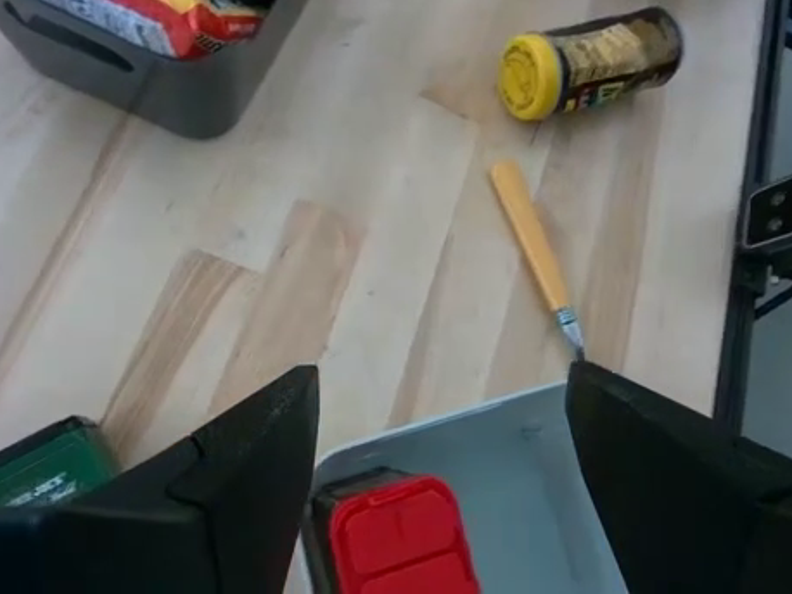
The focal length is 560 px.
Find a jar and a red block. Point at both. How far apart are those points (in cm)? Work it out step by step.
Jar: pixel (588, 63), depth ~ 32.3 cm
Red block: pixel (391, 534), depth ~ 19.6 cm
Gap across the image ~ 24.5 cm
Depth gap = 32.3 - 19.6 = 12.7 cm
Distance = sqrt(gap across the image**2 + depth gap**2) = sqrt(24.5**2 + 12.7**2) = 27.6 cm
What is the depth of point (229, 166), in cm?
30.8
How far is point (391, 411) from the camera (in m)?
0.293
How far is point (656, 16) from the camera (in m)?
0.344
